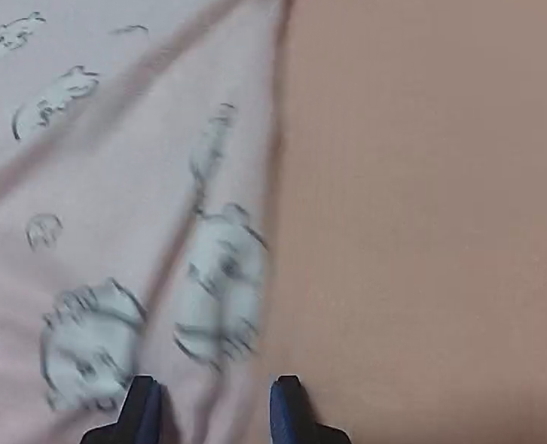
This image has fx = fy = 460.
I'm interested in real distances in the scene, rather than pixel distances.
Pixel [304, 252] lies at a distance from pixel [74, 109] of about 3.8 inches.
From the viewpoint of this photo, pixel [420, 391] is 4.5 inches away.
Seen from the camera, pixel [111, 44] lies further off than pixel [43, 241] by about 1.4 inches.
